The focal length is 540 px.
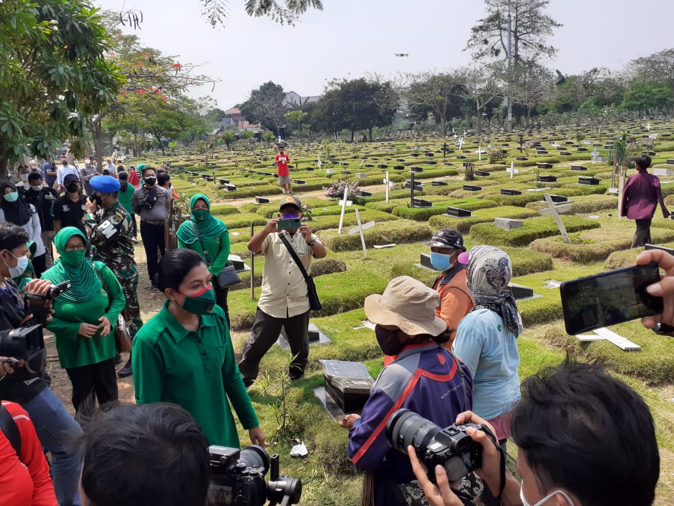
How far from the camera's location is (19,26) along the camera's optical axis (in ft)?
16.4

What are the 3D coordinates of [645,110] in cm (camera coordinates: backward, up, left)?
(-5750, 1512, -3286)

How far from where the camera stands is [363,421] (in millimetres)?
2039

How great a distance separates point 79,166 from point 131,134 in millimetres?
17736

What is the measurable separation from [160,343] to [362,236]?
289 inches

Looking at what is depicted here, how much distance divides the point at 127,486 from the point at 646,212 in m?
9.02

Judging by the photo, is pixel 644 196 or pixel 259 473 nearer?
pixel 259 473

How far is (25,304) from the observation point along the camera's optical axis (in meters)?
3.09

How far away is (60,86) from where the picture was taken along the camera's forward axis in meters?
6.00

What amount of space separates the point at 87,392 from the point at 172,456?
2.76 meters

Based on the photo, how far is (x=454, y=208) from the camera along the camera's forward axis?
39.9 feet

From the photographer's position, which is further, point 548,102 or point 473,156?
point 548,102

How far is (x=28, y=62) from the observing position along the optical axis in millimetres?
6332

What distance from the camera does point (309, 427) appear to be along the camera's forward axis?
4.10 metres

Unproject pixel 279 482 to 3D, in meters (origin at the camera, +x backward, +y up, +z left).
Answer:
(-1.64, -0.70, 0.17)

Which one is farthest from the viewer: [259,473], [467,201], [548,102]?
[548,102]

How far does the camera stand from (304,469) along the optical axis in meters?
3.72

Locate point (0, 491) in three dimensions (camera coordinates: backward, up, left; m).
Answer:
(-1.64, -0.72, 1.02)

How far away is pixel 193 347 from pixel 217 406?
310 millimetres

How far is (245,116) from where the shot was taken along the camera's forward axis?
2675 inches

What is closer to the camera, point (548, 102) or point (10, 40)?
point (10, 40)

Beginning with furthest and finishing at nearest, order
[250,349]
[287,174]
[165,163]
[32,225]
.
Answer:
[165,163] > [287,174] > [32,225] > [250,349]

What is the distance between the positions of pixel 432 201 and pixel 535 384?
1286 cm
